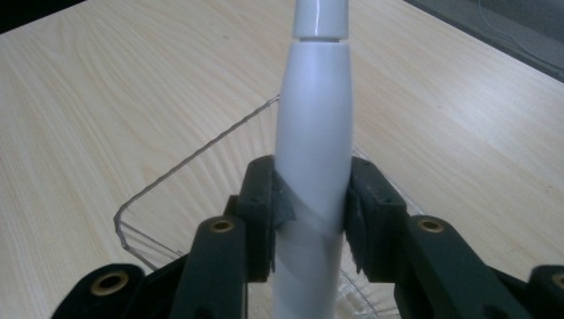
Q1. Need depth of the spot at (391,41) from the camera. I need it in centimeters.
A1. The depth is 31.4 centimeters.

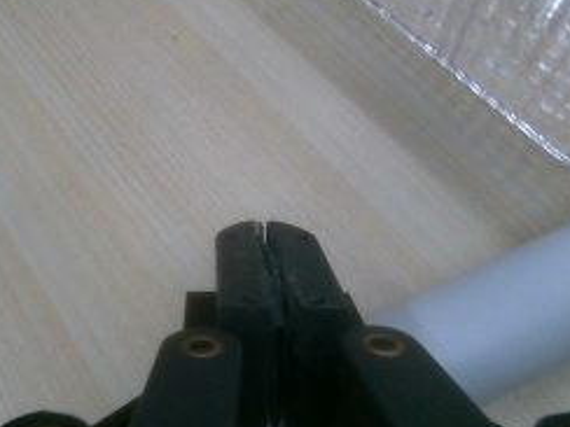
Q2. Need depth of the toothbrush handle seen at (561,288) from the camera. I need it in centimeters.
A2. The depth is 11.8 centimeters.

